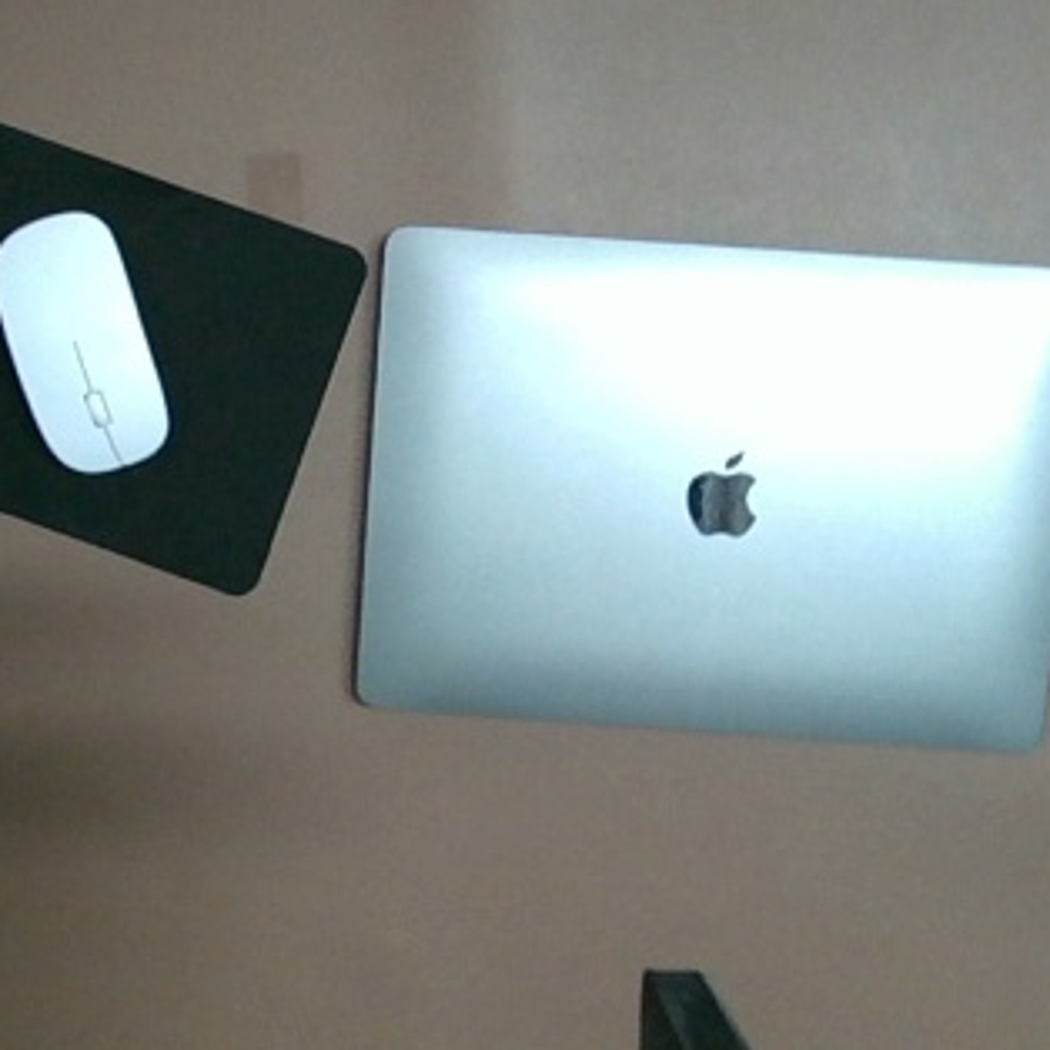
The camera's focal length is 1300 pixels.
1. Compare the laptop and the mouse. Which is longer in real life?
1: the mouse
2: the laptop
2
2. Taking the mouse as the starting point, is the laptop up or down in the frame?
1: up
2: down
2
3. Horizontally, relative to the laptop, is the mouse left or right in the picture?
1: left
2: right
1
